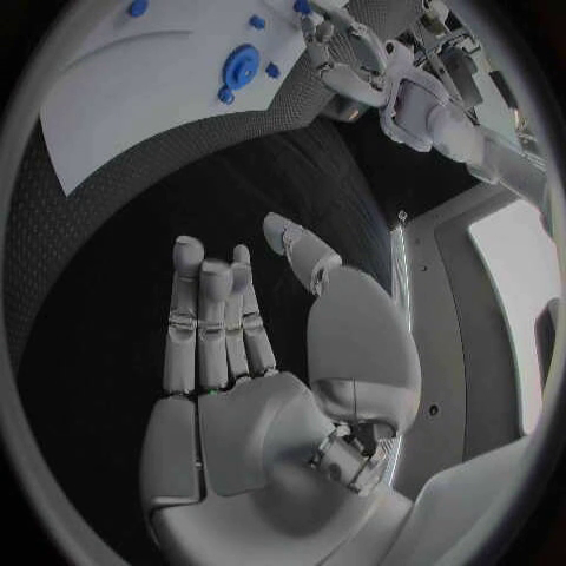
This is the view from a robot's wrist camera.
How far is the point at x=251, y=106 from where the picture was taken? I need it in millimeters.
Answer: 240 millimeters
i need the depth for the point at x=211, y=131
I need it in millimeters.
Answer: 223 millimeters
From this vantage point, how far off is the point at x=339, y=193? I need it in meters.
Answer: 1.473 meters
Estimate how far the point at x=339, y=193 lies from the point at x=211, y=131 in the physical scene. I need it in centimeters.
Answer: 154.7 centimeters
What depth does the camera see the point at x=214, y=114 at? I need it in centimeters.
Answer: 19.0 centimeters
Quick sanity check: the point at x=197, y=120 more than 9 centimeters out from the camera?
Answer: yes
